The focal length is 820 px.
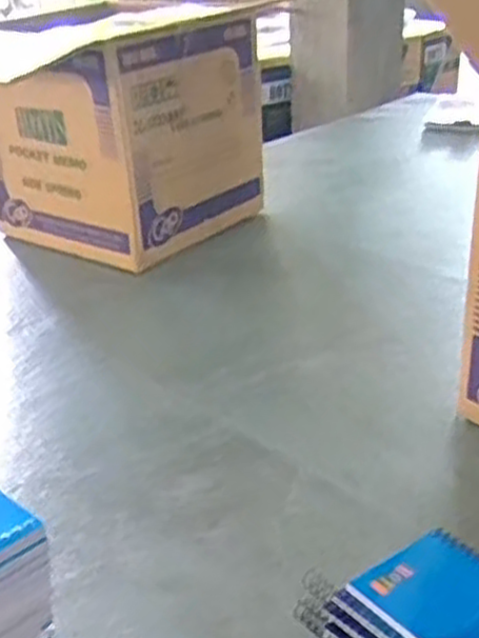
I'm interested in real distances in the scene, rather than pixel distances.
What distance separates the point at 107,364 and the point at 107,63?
37.6 cm

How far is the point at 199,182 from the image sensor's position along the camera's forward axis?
3.858 ft

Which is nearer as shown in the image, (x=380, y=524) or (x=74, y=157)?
(x=380, y=524)

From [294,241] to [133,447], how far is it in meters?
0.58

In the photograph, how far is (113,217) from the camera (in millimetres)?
1124

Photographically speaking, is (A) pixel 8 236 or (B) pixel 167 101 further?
(A) pixel 8 236

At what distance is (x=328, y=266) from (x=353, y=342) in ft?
0.94

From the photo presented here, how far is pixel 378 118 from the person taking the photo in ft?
5.89

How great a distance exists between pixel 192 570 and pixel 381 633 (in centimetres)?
16.2

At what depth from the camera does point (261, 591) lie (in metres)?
0.57

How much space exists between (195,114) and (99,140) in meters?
0.15

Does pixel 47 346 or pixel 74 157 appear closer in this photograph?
pixel 47 346

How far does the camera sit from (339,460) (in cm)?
69.6

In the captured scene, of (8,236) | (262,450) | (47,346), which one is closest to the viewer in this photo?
(262,450)

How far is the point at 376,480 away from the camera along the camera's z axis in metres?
0.67

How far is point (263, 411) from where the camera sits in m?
0.78

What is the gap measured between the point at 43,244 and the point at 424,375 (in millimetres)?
642

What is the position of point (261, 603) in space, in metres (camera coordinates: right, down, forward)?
(0.015, 0.197, 0.559)

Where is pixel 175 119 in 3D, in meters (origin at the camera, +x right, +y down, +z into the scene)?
(-0.086, -0.266, 1.119)

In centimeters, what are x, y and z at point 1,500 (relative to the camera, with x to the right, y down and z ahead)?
(-11.4, 8.7, 39.0)

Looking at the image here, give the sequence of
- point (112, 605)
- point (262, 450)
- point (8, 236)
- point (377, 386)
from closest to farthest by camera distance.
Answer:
point (112, 605) → point (262, 450) → point (377, 386) → point (8, 236)

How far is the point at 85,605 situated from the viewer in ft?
1.84

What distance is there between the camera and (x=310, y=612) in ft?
1.71
